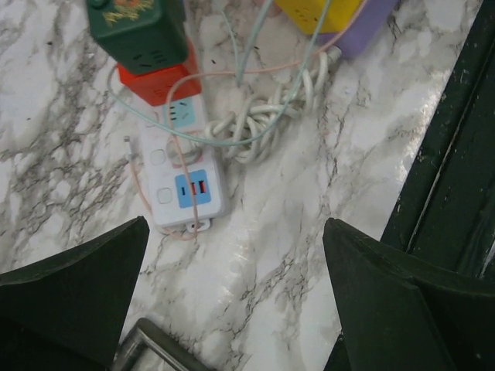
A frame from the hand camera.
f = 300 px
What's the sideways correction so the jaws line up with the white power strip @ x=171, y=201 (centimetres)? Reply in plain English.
For the white power strip @ x=171, y=201: 7.4 centimeters left.

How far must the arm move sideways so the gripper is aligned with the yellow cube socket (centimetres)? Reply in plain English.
I'd say 5.7 centimeters right.

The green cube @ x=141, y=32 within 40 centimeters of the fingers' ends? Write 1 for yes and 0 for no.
1

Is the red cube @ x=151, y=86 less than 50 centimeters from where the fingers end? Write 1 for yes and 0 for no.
1

